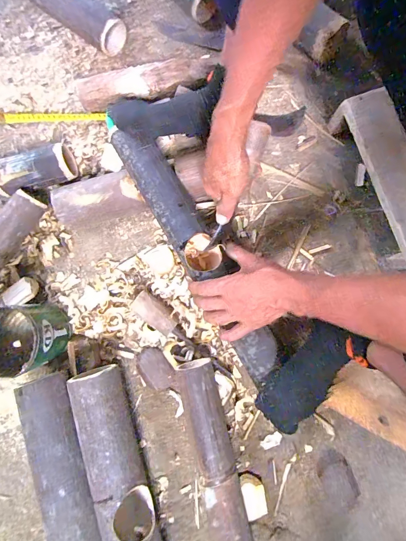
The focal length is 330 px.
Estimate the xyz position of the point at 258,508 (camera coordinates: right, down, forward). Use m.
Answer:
(0.089, 0.377, 0.546)

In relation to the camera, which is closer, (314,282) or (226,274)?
(314,282)

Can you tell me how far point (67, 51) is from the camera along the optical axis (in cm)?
63.2

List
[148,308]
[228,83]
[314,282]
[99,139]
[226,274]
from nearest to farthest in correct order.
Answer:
1. [228,83]
2. [314,282]
3. [226,274]
4. [148,308]
5. [99,139]

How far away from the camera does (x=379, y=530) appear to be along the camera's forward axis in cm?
54.4

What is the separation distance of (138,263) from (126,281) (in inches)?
1.53

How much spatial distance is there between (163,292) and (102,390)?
17.9 cm

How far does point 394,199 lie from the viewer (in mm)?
486

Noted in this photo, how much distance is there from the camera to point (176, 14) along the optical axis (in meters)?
0.622

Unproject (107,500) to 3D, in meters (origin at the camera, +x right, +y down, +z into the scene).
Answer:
(-0.131, 0.314, 0.477)

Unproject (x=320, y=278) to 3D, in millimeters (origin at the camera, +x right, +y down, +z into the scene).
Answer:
(147, 9, 404)

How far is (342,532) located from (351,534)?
1.4cm

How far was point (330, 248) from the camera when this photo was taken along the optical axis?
56.9cm

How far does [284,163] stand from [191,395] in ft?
1.400

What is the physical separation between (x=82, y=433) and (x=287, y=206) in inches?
18.94

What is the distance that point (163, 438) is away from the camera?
1.836 ft

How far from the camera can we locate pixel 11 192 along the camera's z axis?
1.858 feet

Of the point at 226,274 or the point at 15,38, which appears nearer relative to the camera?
the point at 226,274

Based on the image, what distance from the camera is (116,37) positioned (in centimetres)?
59.4

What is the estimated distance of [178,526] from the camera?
546 mm

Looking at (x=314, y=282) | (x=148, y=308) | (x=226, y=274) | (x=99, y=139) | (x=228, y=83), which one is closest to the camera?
(x=228, y=83)

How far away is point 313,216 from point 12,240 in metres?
0.517

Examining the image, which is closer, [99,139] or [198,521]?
[198,521]
